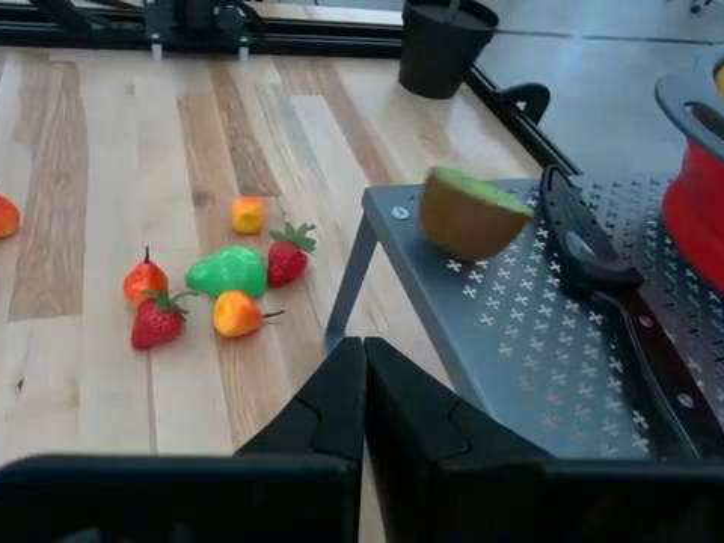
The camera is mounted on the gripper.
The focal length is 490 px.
Operator: Find out if the grey stand located at (543, 325) is farther than 300 millimeters from the camera
Return a boolean.
Robot: false
Operator: Find out if pixel (293, 178) is farther than 700 millimeters from the camera
Return a boolean.
Robot: false
Operator: Find out if pixel (278, 287) is farther than 200 millimeters from the camera
Return a boolean.
Robot: true
Operator: Find out if pixel (361, 346) is farther than 200 millimeters from the camera
Return a boolean.
Robot: false
Operator: Find out if pixel (659, 159) is farther than 1000 millimeters from the camera
Return a boolean.
Robot: true
Operator: Find out if pixel (296, 205) is farther than 700 millimeters from the camera
Return a boolean.
Robot: false
